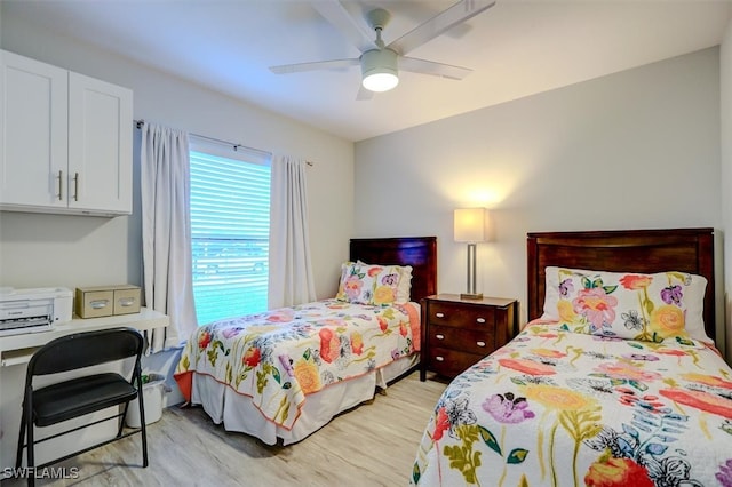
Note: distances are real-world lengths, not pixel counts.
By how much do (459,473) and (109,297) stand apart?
2132 mm

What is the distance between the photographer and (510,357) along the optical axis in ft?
5.67

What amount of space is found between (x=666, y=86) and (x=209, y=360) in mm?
3734

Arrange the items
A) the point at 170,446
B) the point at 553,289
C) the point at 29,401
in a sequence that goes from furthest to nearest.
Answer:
the point at 553,289
the point at 170,446
the point at 29,401

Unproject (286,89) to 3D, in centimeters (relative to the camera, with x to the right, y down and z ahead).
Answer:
(-65, -126, 286)

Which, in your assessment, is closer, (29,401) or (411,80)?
(29,401)

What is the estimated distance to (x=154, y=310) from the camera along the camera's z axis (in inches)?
96.6

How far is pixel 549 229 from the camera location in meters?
2.92

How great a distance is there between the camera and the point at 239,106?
10.3ft

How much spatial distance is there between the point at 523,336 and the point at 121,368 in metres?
2.63

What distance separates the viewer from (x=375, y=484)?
1.80 m

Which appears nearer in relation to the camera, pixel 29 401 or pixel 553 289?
pixel 29 401

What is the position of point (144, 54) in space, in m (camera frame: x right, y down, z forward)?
(-1.51, -1.29, 2.37)

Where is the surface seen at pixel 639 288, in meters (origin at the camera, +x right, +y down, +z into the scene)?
(1.69, 0.28, 2.15)

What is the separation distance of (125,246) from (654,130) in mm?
3847

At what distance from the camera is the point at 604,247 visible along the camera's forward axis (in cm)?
262

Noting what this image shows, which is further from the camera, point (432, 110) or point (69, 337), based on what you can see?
point (432, 110)

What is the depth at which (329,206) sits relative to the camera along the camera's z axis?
13.1 ft

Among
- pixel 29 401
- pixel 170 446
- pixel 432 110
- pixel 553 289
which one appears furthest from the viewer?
pixel 432 110

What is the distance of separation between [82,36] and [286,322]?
2280 mm

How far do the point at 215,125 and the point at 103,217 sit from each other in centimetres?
115

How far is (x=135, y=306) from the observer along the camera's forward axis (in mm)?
2193

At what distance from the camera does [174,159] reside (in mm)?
2623
